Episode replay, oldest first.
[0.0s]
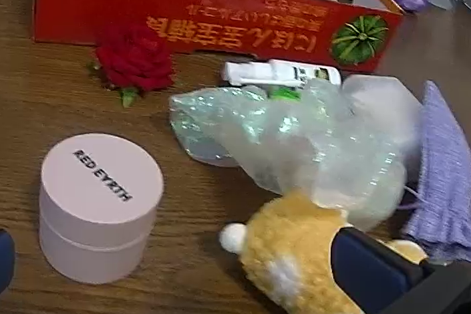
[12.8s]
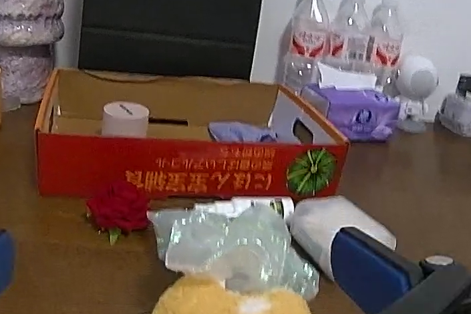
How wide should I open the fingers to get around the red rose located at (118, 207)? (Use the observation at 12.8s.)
That'd be about 0.056 m.
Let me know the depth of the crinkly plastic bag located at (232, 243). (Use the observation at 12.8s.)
I'd say 0.296 m.
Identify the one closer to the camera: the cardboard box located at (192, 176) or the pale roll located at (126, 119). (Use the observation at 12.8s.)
Closer: the cardboard box
